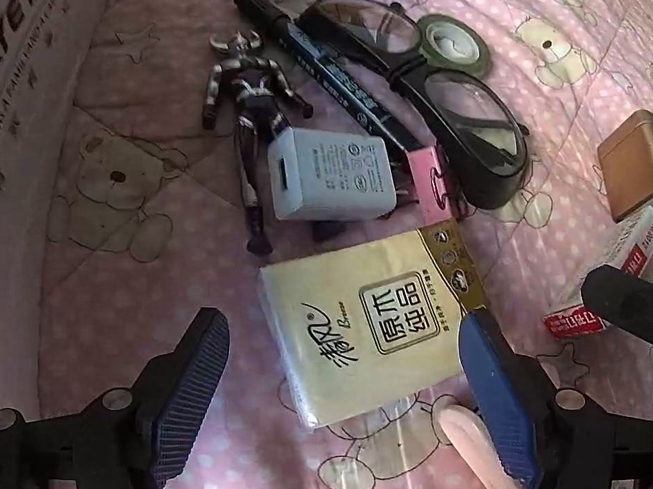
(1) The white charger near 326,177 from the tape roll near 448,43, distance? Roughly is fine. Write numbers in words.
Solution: Six inches.
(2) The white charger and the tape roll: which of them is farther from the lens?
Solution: The tape roll.
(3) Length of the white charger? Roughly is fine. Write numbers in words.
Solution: Two inches.
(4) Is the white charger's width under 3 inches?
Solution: Yes.
